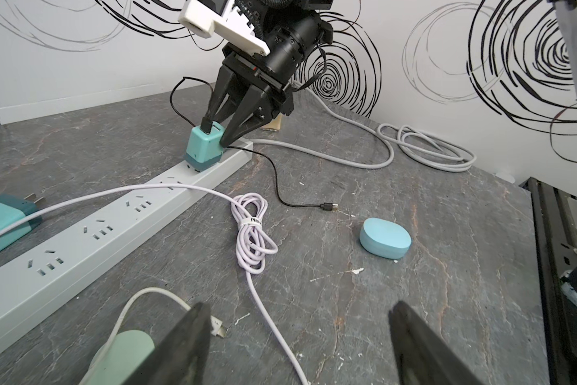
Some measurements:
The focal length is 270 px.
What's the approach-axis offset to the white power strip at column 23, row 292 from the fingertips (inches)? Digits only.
2.9
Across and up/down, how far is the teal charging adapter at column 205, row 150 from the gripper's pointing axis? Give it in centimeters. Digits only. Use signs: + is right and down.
-10.9, 5.2
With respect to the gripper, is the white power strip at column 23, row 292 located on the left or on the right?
left
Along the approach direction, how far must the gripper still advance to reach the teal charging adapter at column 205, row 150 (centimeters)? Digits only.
22.4
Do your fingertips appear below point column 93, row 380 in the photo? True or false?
false
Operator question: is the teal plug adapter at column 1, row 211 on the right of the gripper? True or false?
false
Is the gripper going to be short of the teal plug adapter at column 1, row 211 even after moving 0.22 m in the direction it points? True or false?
false
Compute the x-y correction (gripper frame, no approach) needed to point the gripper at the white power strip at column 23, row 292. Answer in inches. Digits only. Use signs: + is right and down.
-8.1, 3.5
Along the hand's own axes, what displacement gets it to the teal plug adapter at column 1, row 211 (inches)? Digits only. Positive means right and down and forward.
-11.2, 2.9, 5.7
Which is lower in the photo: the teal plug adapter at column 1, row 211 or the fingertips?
the fingertips
